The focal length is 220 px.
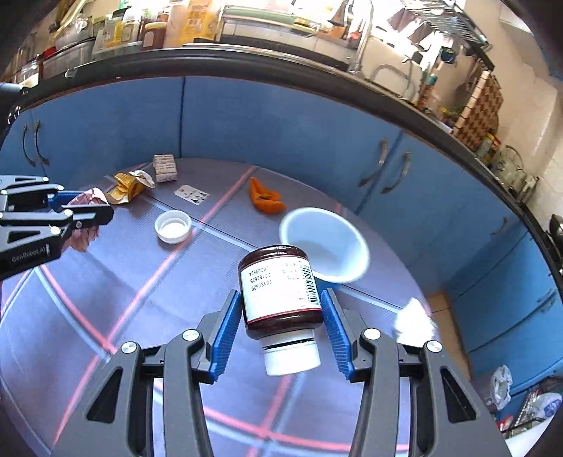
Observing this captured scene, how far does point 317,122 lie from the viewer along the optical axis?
0.973 ft

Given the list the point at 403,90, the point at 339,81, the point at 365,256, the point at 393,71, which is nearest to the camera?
the point at 365,256

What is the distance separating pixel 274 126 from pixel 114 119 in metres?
0.264

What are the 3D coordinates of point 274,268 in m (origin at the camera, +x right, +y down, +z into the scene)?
(-0.003, 0.015, 0.109)

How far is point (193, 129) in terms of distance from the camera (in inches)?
11.13

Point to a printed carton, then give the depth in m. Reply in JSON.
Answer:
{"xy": [164, 168], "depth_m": 0.261}

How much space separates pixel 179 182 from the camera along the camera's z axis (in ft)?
0.884

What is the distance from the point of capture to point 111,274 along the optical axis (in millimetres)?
163

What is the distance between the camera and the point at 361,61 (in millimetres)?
514

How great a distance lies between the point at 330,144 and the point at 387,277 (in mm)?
226

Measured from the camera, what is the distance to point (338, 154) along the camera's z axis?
0.344 m

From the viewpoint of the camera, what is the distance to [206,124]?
28.0 centimetres

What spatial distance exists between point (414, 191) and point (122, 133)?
58.8cm

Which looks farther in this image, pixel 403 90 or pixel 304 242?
pixel 403 90

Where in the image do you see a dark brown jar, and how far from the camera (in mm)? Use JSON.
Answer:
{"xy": [280, 285], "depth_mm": 104}

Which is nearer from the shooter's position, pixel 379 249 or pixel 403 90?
pixel 379 249

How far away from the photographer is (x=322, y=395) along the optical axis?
0.476ft

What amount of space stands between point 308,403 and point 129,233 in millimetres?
244

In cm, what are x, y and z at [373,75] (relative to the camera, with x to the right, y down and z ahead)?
(32.9, -58.4, 55.3)
